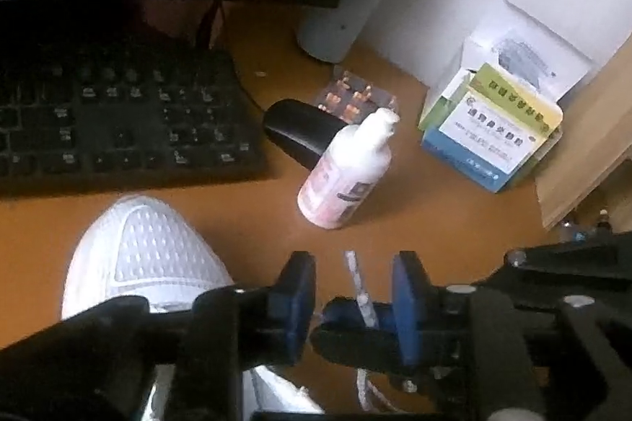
If a person looks straight into the lens, is the white shoe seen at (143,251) on their right side relative to the small white bottle seen at (355,160)?
yes
Calling sorted(objects, key=lambda o: o.y) on pixel coordinates with y pointing down, which is first, the white shoe or the small white bottle seen at (355,160)?
the small white bottle
Once the image is turned upside down by a half-turn rotation, is the white shoe on the left or right of the small white bottle seen at (355,160)?
right
Of the statements the white shoe is nearer or the small white bottle seen at (355,160) is nearer, regarding closeness to the lens, which one is an error?
the small white bottle is nearer
